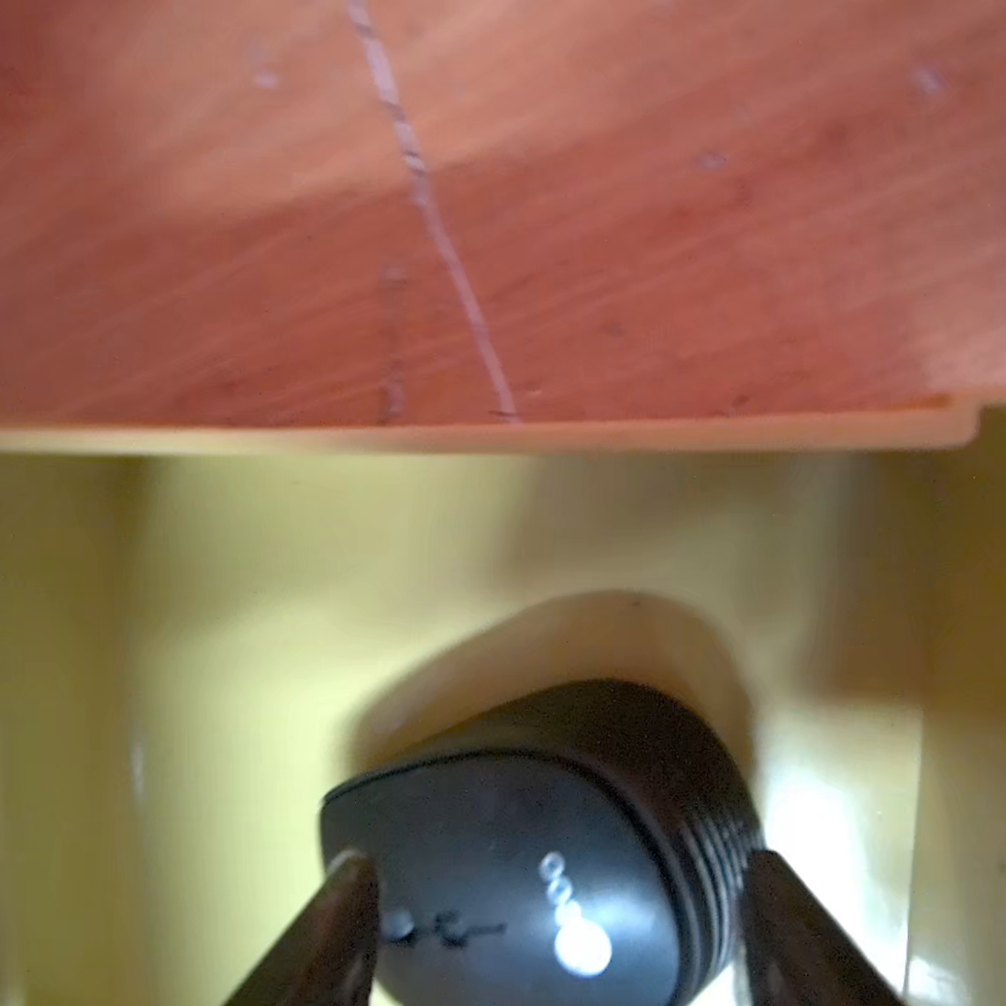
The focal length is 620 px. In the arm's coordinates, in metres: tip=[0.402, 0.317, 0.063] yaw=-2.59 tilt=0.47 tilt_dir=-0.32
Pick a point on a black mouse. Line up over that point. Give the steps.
Black mouse: pixel (561, 834)
Where the gripper would land: (595, 845)
Gap right in the picture ≈ -0.007 m
Gap up in the picture ≈ 0.001 m
Picture right, in the arm's axes = (cos(yaw), sin(yaw)) = (cos(-2.59), sin(-2.59)) = (-0.852, -0.524)
Picture up, in the arm's axes = (-sin(yaw), cos(yaw)) = (0.524, -0.852)
Move = gap right × picture right + gap up × picture up = -0.007 × (-0.852, -0.524) + 0.001 × (0.524, -0.852) = (0.006, 0.003) m
New position = tip + move = (0.402, 0.317) + (0.006, 0.003) = (0.408, 0.320) m
Length of the move = √(0.006² + 0.003²) = 0.007 m
Lined up already (within 0.02 m)? 0.007 < 0.02, so yes
